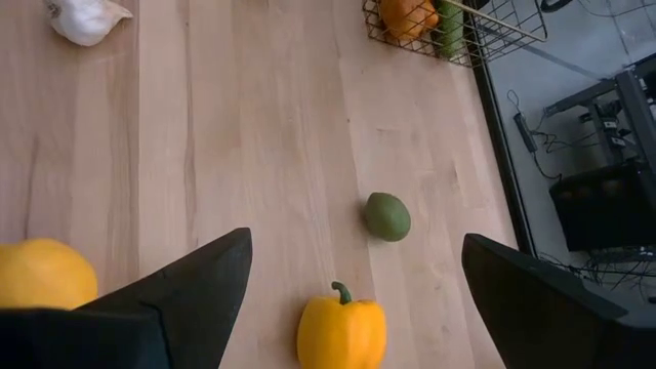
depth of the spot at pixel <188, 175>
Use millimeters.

~311 millimeters

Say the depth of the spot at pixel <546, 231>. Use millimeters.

~2122 millimeters

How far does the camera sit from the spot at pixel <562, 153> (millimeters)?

~2498 millimeters

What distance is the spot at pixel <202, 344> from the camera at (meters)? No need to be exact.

~0.07 meters

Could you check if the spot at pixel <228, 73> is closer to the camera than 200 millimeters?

no

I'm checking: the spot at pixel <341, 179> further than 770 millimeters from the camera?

no

